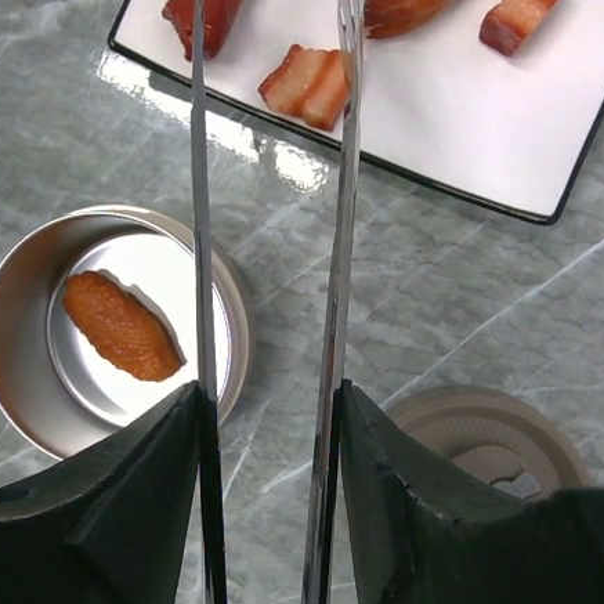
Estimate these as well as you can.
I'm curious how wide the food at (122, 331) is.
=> 3.2 centimetres
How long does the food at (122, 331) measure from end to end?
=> 6.7 centimetres
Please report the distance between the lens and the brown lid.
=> 25.3 centimetres
